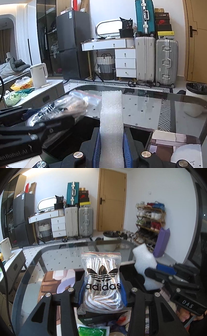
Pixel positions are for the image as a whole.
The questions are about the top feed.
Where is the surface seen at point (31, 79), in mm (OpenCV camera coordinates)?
(-780, -73, 1176)

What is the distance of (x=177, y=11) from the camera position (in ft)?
5.334

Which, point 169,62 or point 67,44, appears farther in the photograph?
point 67,44

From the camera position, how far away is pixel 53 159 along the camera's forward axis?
0.476 ft

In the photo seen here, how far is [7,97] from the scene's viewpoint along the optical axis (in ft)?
2.554

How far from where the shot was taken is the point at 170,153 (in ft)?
0.664

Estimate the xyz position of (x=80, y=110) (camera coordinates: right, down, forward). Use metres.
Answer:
(-0.033, 0.037, 0.171)

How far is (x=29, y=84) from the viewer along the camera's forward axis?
1.144 meters

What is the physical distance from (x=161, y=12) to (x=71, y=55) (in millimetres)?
1817

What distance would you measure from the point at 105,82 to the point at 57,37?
1450 mm

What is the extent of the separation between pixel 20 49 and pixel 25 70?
1.793m

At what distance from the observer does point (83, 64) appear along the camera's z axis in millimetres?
2419

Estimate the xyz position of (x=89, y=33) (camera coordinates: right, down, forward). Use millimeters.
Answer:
(-301, -1083, 2455)

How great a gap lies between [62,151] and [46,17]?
3127 millimetres

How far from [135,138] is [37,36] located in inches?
131.72

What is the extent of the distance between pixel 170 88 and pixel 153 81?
0.303 metres

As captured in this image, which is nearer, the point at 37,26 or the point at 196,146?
the point at 196,146

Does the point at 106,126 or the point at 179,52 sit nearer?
the point at 106,126

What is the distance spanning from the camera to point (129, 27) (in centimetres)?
179.2

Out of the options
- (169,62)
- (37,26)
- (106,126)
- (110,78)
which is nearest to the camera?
(106,126)

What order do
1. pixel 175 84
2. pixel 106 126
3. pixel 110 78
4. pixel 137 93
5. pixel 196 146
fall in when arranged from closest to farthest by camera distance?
pixel 106 126 < pixel 196 146 < pixel 137 93 < pixel 175 84 < pixel 110 78

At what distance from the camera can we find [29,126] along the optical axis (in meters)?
0.115

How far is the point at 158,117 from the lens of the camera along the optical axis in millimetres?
350
